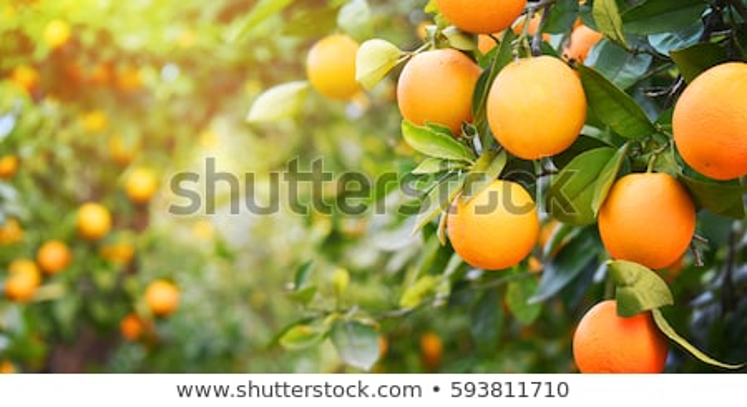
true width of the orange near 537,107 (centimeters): 7.3
